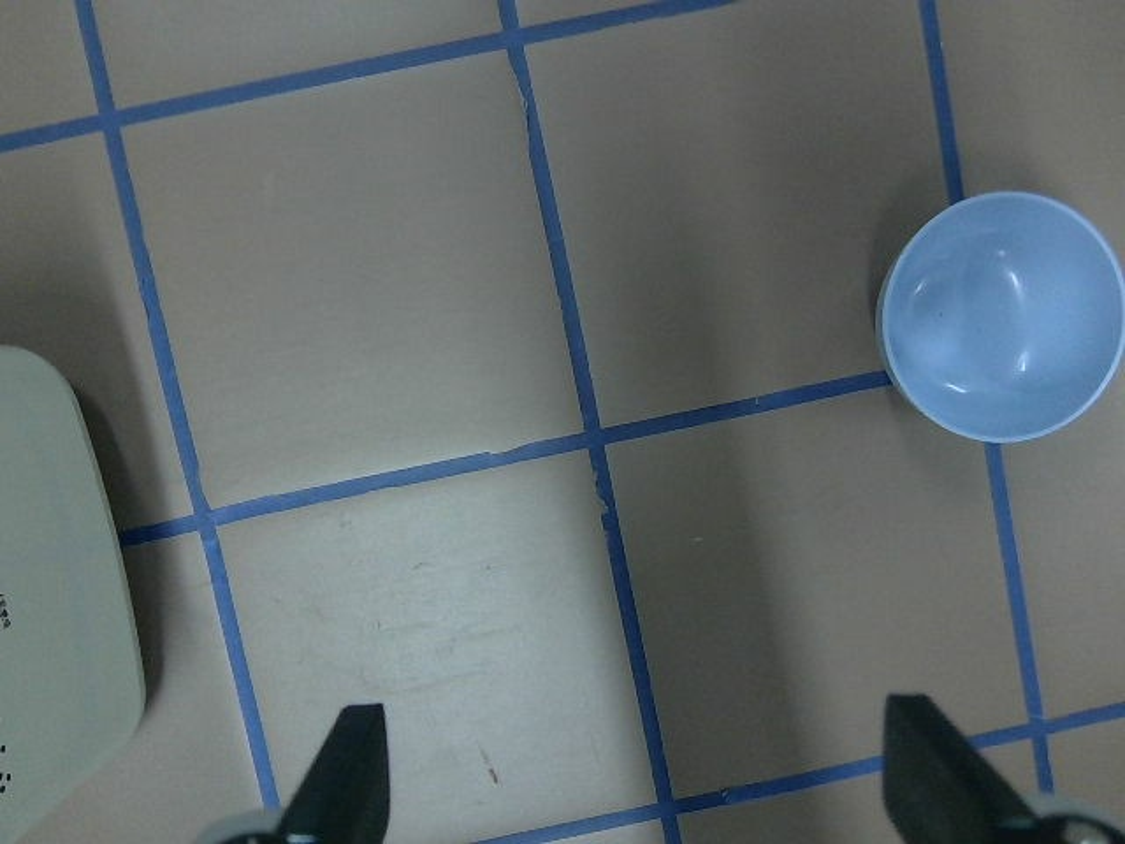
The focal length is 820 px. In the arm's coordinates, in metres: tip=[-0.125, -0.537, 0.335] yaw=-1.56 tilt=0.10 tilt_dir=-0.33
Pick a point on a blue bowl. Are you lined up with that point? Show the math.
Blue bowl: pixel (1002, 299)
Where the gripper would land: (574, 508)
Gap right in the image: about 0.256 m
Gap up in the image: about 0.121 m
Image right, in the arm's axes = (cos(yaw), sin(yaw)) = (cos(-1.56), sin(-1.56)) = (0.011, -1.000)
Image up, in the arm's axes = (-sin(yaw), cos(yaw)) = (1.000, 0.011)
Move = gap right * image right + gap up * image up = 0.256 * (0.011, -1.000) + 0.121 * (1.000, 0.011) = (0.124, -0.255) m
Target = tip + move = (-0.125, -0.537) + (0.124, -0.255) = (-0.001, -0.792) m
Length of the move = sqrt(0.124^2 + (-0.255)^2) = 0.284 m
Lined up (within 0.02 m)? 0.284 >= 0.02, so no
